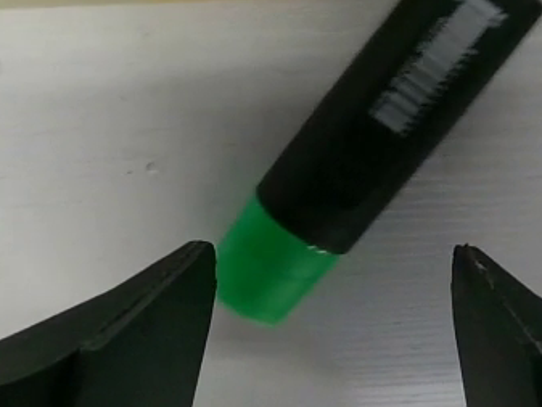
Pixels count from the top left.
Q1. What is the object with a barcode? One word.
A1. Marker

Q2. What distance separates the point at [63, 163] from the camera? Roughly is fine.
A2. From where the picture was taken, the point at [63, 163] is about 0.17 m away.

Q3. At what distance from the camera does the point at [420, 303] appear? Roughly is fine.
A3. The distance from the camera to the point at [420, 303] is 0.18 m.

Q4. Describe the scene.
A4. A black marker with a green end and a white barcode lies diagonally on a pale grey surface. Two dark gripper fingers reach in from the lower left and lower right.

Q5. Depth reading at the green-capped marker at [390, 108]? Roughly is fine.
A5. Judging by eye, the green-capped marker at [390, 108] is 0.13 m from the camera.

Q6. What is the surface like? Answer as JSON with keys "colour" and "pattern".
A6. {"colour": "light grey", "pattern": "faint streaks"}

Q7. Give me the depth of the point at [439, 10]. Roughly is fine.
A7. The depth of the point at [439, 10] is 0.12 m.

